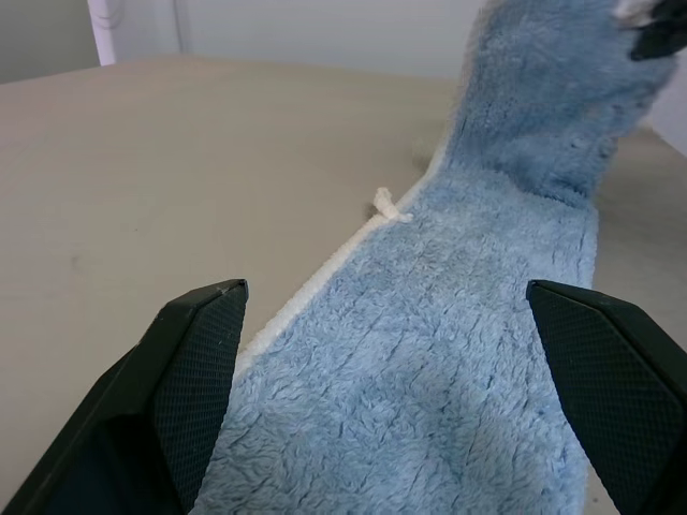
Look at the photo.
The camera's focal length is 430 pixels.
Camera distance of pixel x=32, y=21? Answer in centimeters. It's 76.3 cm away.
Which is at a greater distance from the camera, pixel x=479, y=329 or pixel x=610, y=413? Farther: pixel x=479, y=329
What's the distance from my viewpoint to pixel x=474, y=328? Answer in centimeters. Pixel x=474, y=328 sits about 15.9 cm away.
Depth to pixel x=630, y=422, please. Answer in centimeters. The camera is 6.8 cm from pixel x=630, y=422.
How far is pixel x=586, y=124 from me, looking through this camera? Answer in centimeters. Maybe 25.9 cm.
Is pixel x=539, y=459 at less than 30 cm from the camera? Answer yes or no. Yes
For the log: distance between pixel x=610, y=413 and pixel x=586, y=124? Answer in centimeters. Estimated: 24.1 cm.
